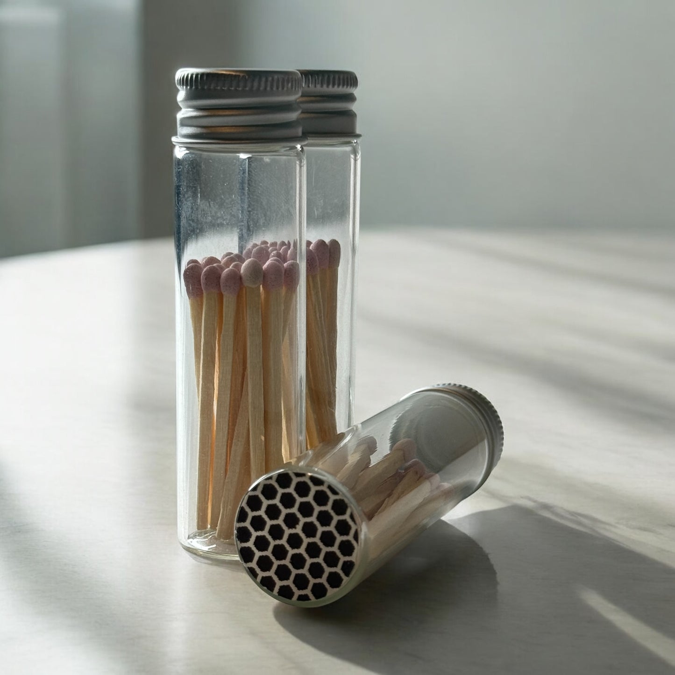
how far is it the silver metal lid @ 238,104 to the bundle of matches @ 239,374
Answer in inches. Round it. A straight line from the silver metal lid @ 238,104 to the bundle of matches @ 239,374 would be 2 in long.
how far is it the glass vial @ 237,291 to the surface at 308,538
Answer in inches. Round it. A straight line from the glass vial @ 237,291 to the surface at 308,538 would be 2 in long.
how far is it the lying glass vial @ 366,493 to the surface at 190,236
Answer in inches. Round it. A straight line from the lying glass vial @ 366,493 to the surface at 190,236 would be 2 in long.
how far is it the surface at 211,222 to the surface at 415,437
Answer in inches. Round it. A straight line from the surface at 211,222 to the surface at 415,437 would be 2 in long.
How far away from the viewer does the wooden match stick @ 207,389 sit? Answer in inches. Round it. From the viewpoint of this photo, the wooden match stick @ 207,389 is 11 in away.
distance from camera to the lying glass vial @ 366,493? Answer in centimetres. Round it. The camera sees the lying glass vial @ 366,493 at a depth of 25 cm.
